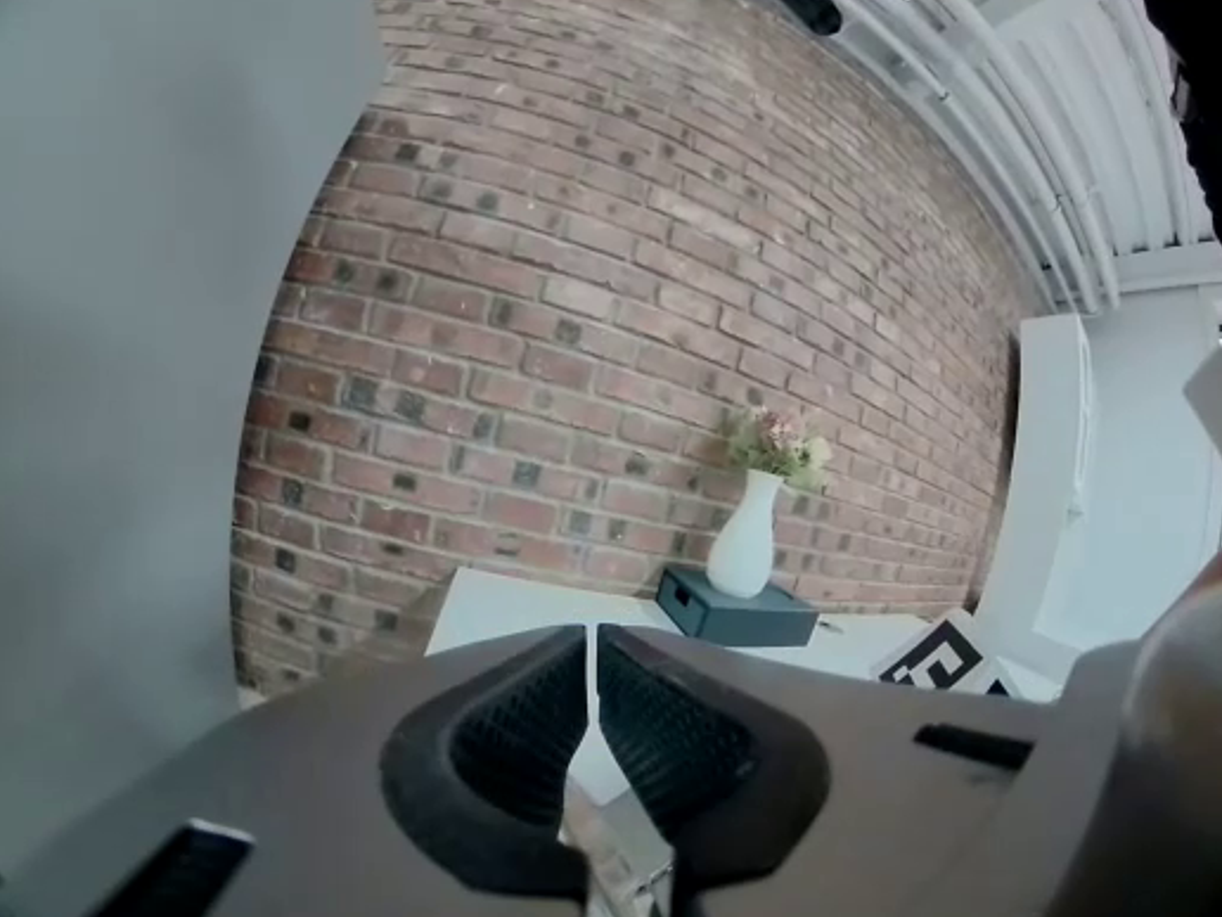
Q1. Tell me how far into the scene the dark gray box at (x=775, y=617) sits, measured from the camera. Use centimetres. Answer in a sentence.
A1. The distance between the lens and the dark gray box at (x=775, y=617) is 52.0 cm.

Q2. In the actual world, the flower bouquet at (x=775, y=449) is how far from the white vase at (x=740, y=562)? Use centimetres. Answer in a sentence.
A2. Going straight from the flower bouquet at (x=775, y=449) to the white vase at (x=740, y=562) covers 19.3 cm.

